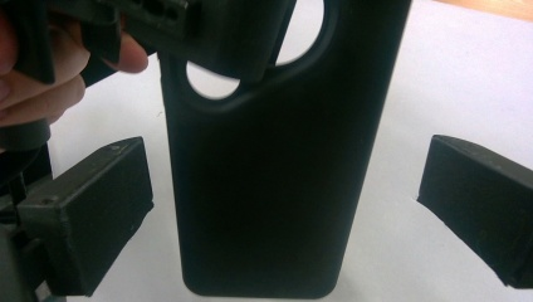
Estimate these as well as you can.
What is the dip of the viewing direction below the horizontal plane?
49°.

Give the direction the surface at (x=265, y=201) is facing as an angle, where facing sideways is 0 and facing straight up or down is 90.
27°.

